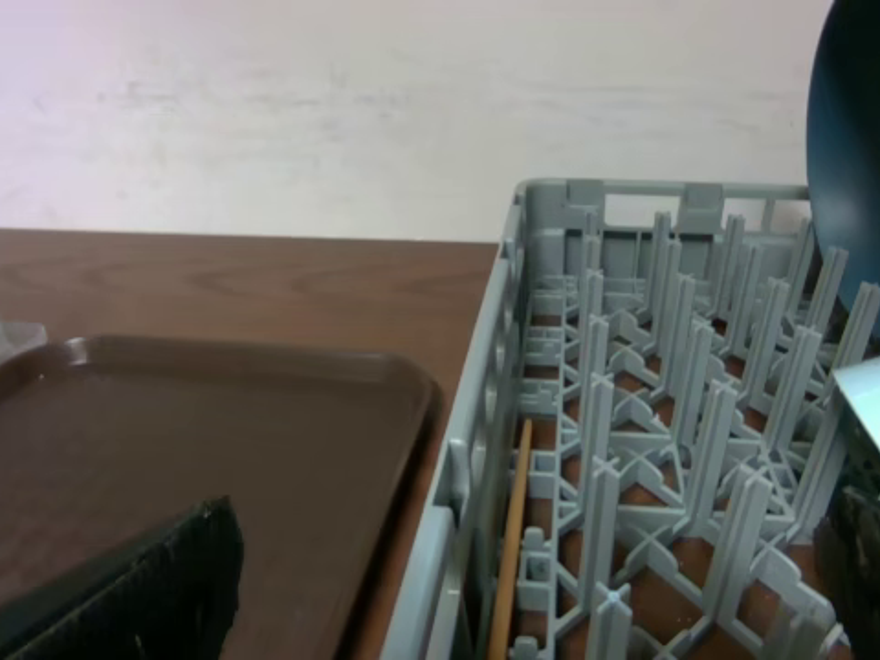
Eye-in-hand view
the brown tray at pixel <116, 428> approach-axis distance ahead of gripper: 0.232 metres
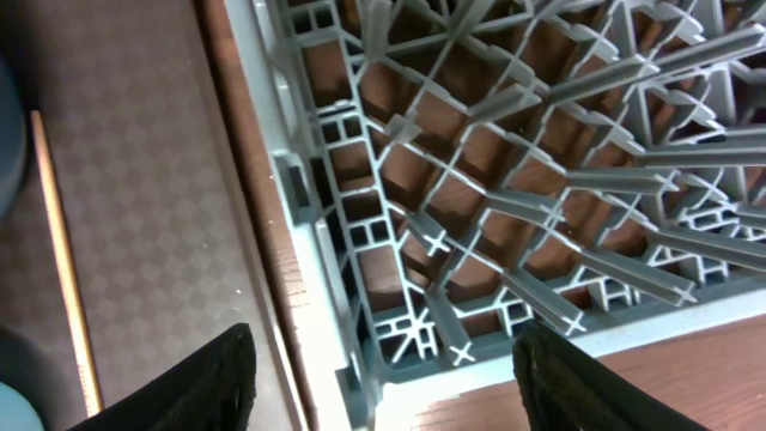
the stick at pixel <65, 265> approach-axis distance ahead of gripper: 0.145 metres
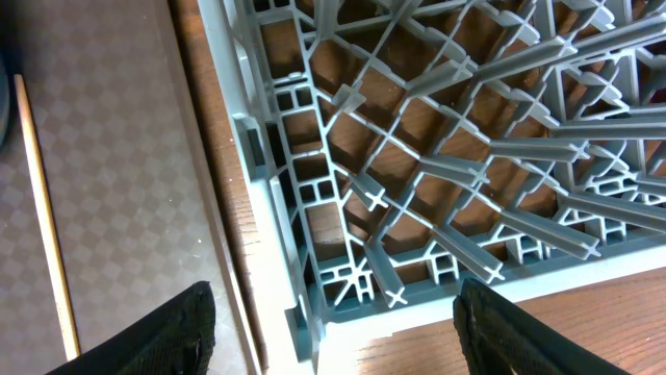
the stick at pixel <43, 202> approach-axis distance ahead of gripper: 0.148 metres
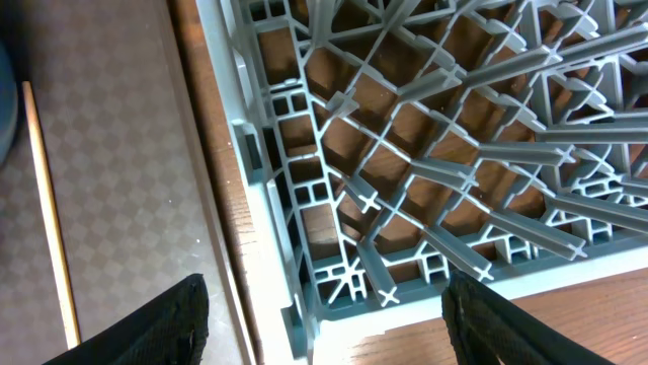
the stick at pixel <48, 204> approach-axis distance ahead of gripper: 0.148 metres
